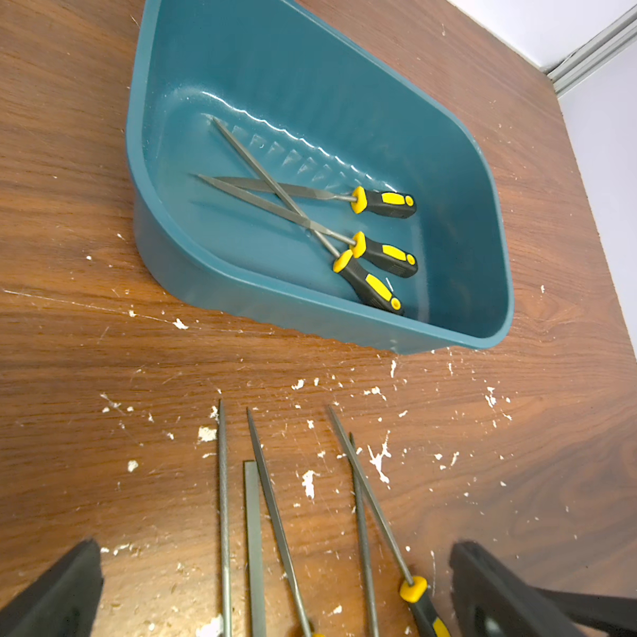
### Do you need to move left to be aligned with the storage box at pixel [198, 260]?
Yes

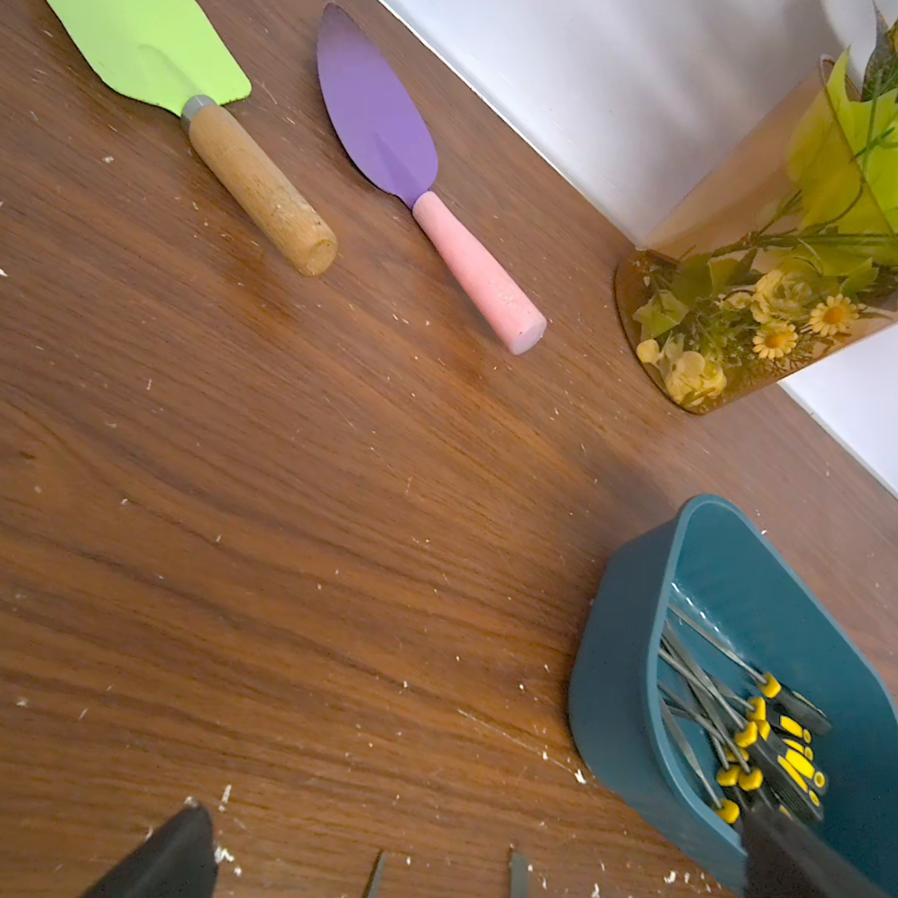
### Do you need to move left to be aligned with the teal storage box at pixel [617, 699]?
No

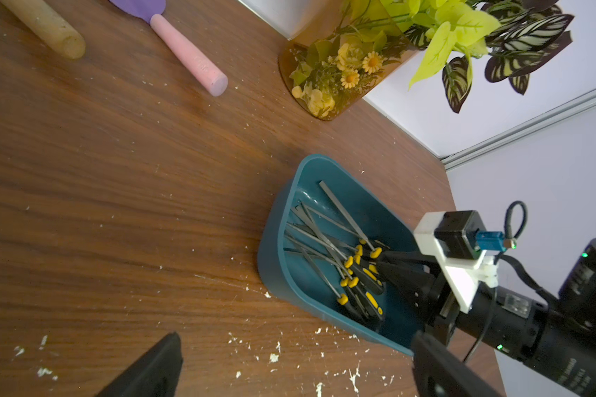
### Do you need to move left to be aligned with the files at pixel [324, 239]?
No

